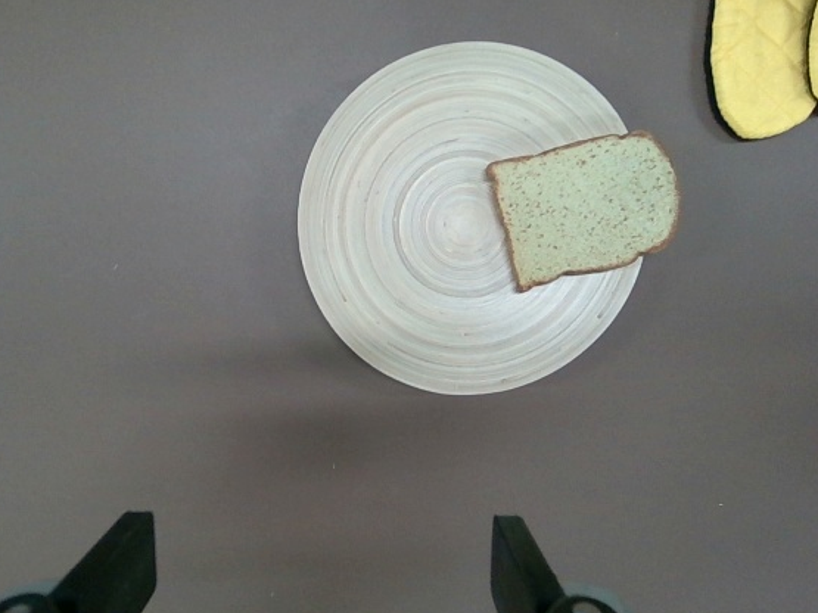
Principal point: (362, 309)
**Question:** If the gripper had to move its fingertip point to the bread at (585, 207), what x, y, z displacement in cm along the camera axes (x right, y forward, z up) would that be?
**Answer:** 19.7, 31.3, 14.9

